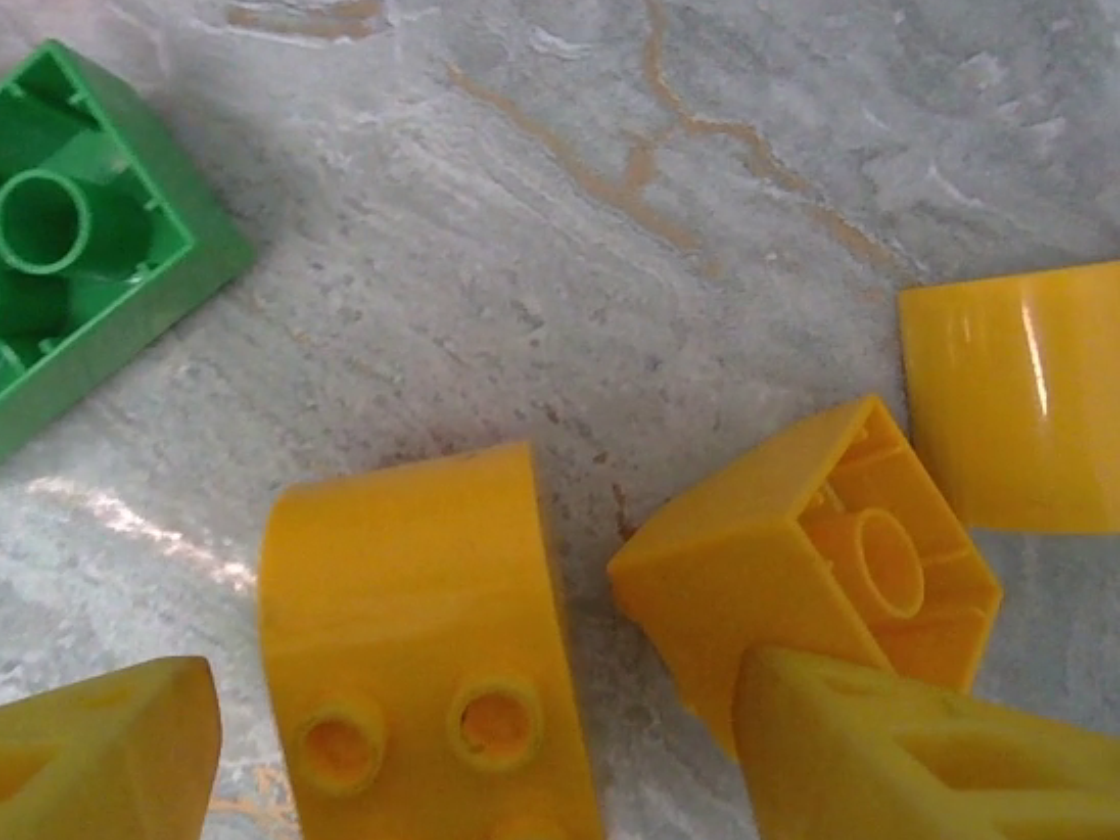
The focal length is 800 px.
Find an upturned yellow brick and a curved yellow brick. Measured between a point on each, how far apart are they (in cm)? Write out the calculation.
Upturned yellow brick: pixel (814, 552), depth ≈ 8.3 cm
Curved yellow brick: pixel (426, 616), depth ≈ 8.0 cm
Difference in the image plane ≈ 4.1 cm
Depth difference = 8.3 − 8.0 = 0.3 cm
Straight-line distance = √(difference in the image plane² + depth difference²) = √(4.1² + 0.3²) = 4.1 cm
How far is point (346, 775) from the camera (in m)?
0.079
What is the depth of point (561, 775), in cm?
7.9
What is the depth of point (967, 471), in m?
0.103
